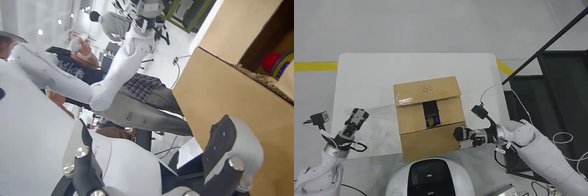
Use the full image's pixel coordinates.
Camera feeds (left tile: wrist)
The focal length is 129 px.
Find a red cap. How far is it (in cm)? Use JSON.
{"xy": [272, 58], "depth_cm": 21.9}
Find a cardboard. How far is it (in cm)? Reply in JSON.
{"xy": [279, 136], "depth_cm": 11.1}
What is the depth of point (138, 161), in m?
0.368
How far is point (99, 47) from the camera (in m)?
4.925
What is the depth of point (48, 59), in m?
0.412
